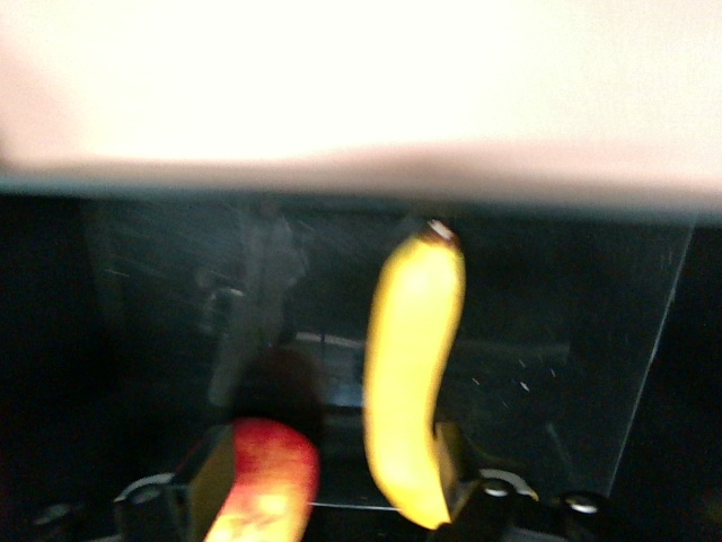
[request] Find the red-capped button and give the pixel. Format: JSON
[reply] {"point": null}
[request] Looking at this photo, what's the depth of the spot at (555,164) (cm)? Format: JSON
[reply] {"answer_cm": 20.2}
[request] Find the banana. Give the pixel, then the depth in cm. Format: JSON
[reply] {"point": [412, 373], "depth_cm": 20.3}
[request] Depth to the spot at (328,246), please. (Unit: cm) Format: JSON
[reply] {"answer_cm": 22.1}
